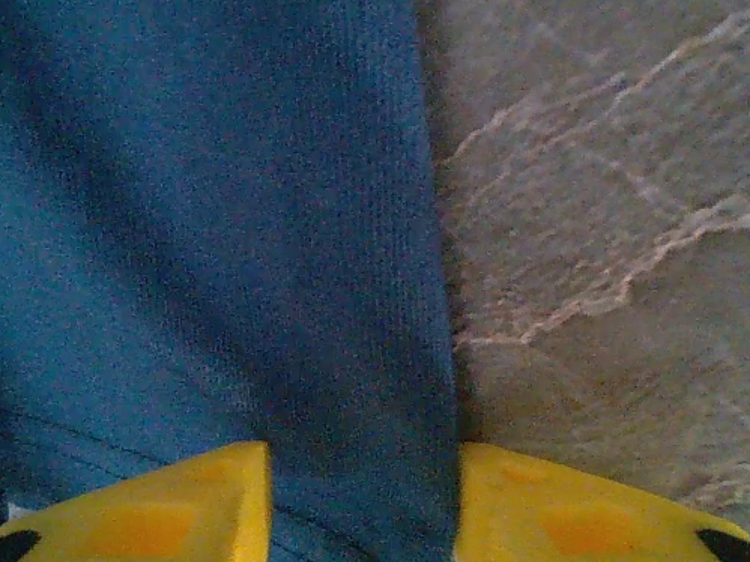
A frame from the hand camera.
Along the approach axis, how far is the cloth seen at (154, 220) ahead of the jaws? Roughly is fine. Approximately 2 centimeters
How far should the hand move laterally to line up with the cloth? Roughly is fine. Left by 3 centimeters
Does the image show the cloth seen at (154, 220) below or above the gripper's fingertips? Above
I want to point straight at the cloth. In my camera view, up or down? Up
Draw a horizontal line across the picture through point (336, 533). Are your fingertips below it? No
